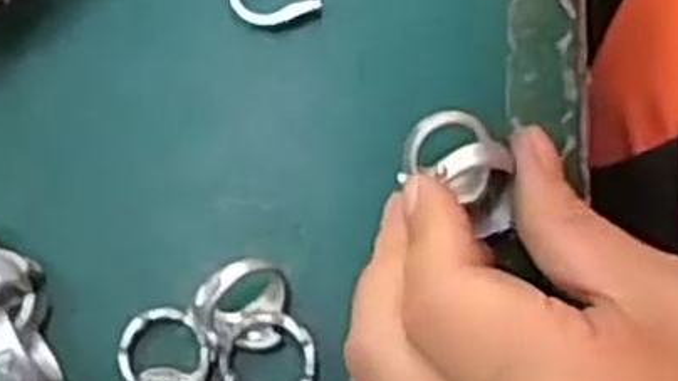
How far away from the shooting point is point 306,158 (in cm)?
29.7

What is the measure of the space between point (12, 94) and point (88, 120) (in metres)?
0.023

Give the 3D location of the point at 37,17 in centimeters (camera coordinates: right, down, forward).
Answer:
(-8.4, -4.8, 30.3)

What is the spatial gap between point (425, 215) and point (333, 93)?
0.060m

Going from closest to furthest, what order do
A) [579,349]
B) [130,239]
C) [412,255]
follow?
[579,349] → [412,255] → [130,239]

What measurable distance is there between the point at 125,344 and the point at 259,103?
0.073 metres

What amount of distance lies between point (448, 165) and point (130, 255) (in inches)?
3.36

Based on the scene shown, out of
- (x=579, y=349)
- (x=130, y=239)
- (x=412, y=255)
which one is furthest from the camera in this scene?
(x=130, y=239)

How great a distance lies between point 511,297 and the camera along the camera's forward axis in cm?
22.9

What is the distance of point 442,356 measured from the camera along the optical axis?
0.232 metres

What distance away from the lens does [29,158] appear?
0.962 feet

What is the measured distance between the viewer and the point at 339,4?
0.305 m

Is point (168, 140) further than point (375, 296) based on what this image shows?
Yes

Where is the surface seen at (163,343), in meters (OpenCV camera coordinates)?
(-0.044, 0.039, 0.280)

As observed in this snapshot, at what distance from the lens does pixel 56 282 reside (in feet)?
0.935

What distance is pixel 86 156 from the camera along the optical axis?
0.293 metres

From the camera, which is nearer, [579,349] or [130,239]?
[579,349]

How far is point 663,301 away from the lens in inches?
9.67

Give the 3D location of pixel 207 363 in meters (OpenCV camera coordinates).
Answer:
(-0.033, 0.043, 0.279)

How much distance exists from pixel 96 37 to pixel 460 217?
11.7cm

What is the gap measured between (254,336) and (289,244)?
2.6cm

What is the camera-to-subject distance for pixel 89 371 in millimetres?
279

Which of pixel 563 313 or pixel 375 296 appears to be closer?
pixel 563 313
